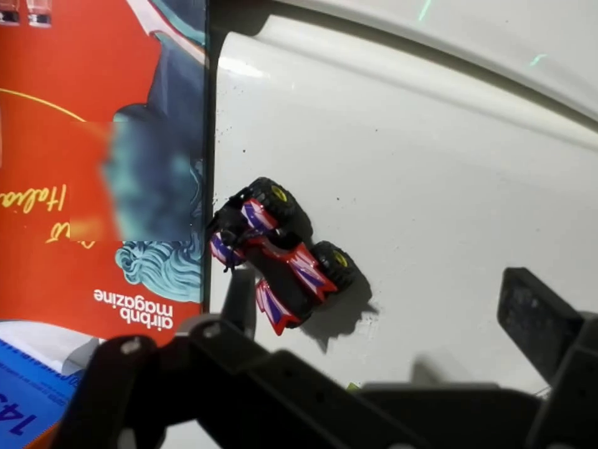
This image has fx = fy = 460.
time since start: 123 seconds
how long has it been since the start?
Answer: 123 seconds
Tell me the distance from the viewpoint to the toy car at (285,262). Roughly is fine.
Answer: 10 inches
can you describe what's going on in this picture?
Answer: a small red, blue and black toy atv sits on a glossy white surface, with black gripper fingers at the bottom of the view. on the left there's a mostly red magazine, with something blue below it.
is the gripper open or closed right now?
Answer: it's open
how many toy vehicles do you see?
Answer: there's just one toy vehicle.
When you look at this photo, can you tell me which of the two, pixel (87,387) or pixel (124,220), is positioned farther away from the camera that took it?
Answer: pixel (124,220)
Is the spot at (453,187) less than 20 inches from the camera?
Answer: yes
